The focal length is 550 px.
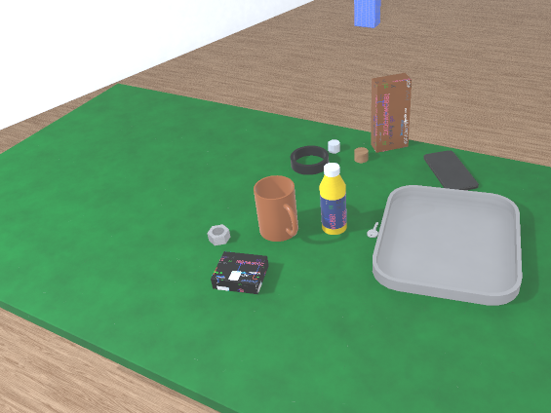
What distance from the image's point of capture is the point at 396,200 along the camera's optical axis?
116.3 cm

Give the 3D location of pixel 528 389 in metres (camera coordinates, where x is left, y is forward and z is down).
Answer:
(-0.368, 0.790, 0.267)

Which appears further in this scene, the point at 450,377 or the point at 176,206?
the point at 176,206

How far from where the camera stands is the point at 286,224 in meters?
1.08

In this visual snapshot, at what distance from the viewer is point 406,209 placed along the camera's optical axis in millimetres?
1134

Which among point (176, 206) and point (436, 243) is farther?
point (176, 206)

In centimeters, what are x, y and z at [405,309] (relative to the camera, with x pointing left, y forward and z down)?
(-22.2, 93.1, 17.6)

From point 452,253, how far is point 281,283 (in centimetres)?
32.6

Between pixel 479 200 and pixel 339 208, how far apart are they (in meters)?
0.31

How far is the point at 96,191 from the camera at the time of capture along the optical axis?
51.42 inches

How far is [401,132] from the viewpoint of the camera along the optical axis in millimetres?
1300

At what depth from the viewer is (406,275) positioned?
38.93 inches

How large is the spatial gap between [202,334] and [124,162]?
62.4cm

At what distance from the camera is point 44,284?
3.513ft

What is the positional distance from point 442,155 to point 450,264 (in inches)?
14.23

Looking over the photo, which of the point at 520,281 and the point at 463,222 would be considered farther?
the point at 463,222

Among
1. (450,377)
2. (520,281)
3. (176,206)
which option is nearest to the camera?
(450,377)

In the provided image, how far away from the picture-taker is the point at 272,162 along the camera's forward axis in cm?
133.2

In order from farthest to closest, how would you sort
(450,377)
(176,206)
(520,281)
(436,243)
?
(176,206) → (436,243) → (520,281) → (450,377)

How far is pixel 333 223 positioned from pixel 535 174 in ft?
1.60

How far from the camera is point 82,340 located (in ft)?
3.15

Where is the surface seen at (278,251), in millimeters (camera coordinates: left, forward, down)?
(-6, 1077, 89)

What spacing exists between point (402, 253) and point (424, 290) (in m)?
0.11
